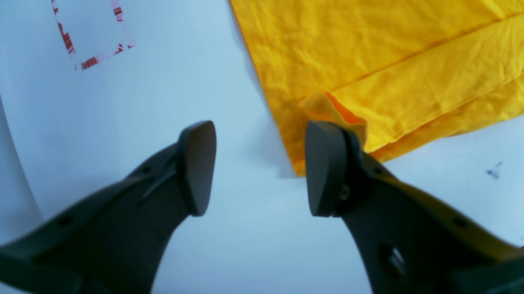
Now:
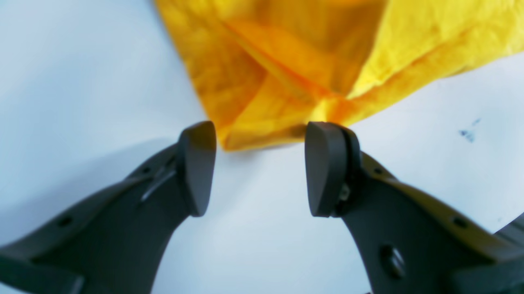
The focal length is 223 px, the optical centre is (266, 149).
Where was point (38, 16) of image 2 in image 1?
[227, 108]
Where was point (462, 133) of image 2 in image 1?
[489, 172]
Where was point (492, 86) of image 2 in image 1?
[512, 138]
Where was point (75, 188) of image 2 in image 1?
[233, 194]
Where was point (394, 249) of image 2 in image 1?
on the gripper
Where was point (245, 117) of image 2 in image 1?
hidden
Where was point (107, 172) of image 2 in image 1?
[251, 186]
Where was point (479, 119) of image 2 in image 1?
[504, 162]
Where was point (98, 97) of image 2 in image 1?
[251, 147]
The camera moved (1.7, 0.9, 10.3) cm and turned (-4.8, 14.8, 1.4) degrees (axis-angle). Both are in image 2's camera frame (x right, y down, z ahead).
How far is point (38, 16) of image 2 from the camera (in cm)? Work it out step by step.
Match in image 1: (227, 108)
Lens distortion: too large to triangulate
Depth by eye ≈ 11.3 cm
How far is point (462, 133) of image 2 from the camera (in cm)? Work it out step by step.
Match in image 1: (489, 172)
Lens distortion: small
With the camera's turn undone = (489, 172) rotated by (4.8, -14.8, -1.4) degrees = (395, 147)
Parallax in x = 395 − 462 = -67 px
Pixels from centre = 395 − 266 = 129 px
Depth = (focal length × move right − pixels from centre × move ahead) / parallax = (223 × 1.7 − 129 × 10.3) / (-67) = (379.1 − 1328.7) / (-67) = -949.6 / (-67) = 14.2 cm
